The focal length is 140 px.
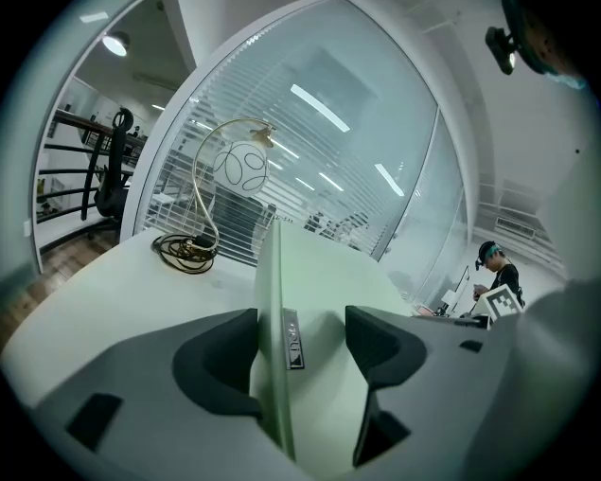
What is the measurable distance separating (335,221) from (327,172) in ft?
0.63

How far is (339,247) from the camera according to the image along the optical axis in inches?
5.83

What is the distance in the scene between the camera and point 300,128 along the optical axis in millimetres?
406

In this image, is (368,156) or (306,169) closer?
(306,169)

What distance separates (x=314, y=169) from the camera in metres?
0.47

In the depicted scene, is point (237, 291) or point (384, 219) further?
point (384, 219)

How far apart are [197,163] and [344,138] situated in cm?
51.6

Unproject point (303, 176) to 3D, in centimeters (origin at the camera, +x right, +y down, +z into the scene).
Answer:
(1.0, -22.0, 46.6)

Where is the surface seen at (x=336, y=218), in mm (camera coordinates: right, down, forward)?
(147, -91, 570)

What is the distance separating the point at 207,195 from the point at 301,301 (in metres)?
0.43

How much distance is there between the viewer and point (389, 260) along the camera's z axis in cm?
78.5

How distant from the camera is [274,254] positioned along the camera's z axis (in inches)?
4.23

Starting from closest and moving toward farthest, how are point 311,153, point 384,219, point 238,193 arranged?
point 238,193 < point 311,153 < point 384,219

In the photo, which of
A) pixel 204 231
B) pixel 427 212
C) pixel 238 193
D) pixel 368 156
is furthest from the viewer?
pixel 427 212

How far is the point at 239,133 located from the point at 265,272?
426 mm

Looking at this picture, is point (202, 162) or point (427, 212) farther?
point (427, 212)

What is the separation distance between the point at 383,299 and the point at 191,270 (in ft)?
1.20

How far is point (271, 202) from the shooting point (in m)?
0.46

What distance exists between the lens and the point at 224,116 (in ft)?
1.04

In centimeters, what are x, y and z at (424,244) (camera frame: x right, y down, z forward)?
(101.2, 3.5, 95.2)

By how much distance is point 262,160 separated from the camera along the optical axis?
0.27m

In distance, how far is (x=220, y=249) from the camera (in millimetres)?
433

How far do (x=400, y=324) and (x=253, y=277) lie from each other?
1.362 ft
